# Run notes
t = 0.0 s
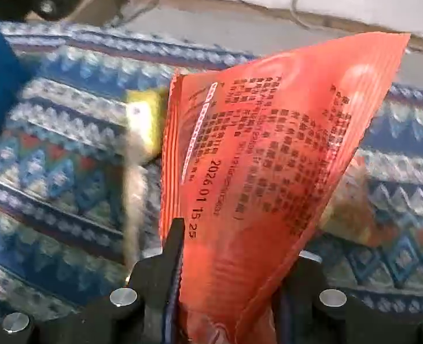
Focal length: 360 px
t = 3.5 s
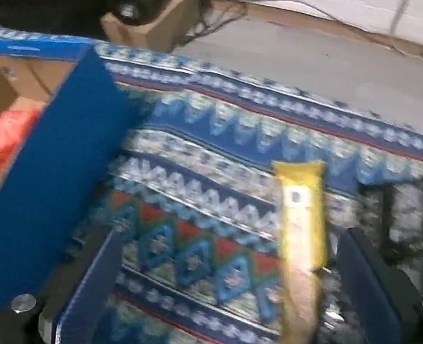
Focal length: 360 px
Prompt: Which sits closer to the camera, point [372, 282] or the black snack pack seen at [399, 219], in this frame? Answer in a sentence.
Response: The nearer to the camera, of point [372, 282] and the black snack pack seen at [399, 219], is point [372, 282].

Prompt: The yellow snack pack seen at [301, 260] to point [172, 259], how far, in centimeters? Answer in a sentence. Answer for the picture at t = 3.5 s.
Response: The yellow snack pack seen at [301, 260] and point [172, 259] sit about 10.7 centimeters from each other.

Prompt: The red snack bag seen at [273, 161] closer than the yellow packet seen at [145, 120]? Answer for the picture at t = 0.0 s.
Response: Yes.

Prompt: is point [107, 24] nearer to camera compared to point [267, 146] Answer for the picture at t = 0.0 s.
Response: No.

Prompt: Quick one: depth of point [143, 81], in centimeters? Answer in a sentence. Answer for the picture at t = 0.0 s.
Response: The camera sees point [143, 81] at a depth of 36.3 centimeters.

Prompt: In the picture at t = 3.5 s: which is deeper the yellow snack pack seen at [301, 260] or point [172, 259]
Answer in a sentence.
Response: Ranking the yellow snack pack seen at [301, 260] and point [172, 259] by depth, the farther comes out as point [172, 259].

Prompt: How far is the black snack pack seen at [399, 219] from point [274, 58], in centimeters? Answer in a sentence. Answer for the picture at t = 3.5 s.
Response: The Euclidean distance from the black snack pack seen at [399, 219] to point [274, 58] measures 70.2 centimeters.

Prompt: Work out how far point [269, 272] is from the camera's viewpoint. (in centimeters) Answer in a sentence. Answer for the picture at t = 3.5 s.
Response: The distance from the camera to point [269, 272] is 28.4 centimeters.

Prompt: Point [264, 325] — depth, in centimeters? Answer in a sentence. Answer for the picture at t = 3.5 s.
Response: Measured from the camera, point [264, 325] is 26.7 centimeters away.

